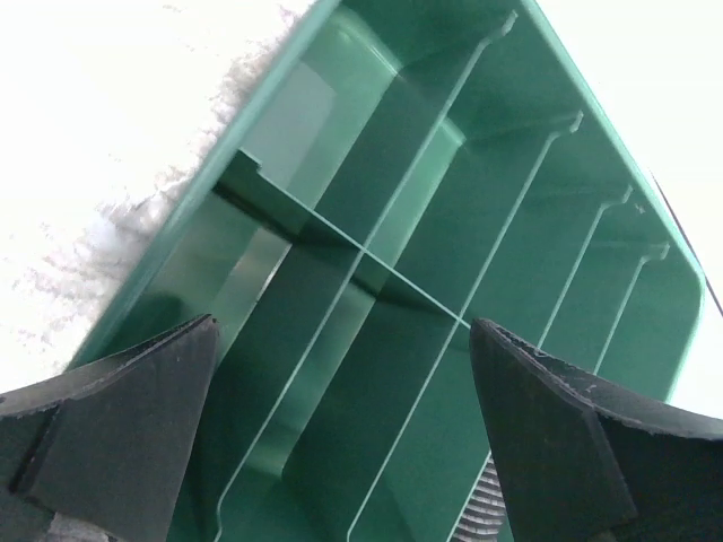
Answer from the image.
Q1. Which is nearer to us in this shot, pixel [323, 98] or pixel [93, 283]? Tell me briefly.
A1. pixel [93, 283]

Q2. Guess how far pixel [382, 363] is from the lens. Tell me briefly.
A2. Approximately 219 millimetres.

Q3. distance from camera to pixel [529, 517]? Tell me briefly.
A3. 96 millimetres from the camera.

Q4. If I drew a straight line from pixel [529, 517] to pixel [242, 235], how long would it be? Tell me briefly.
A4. Approximately 163 millimetres.

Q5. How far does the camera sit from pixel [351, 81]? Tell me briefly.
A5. About 230 millimetres.

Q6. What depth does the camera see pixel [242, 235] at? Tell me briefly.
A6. About 209 millimetres.

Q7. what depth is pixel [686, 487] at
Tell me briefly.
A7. Approximately 53 millimetres.

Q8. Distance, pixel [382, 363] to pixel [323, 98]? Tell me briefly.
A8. That's roughly 136 millimetres.

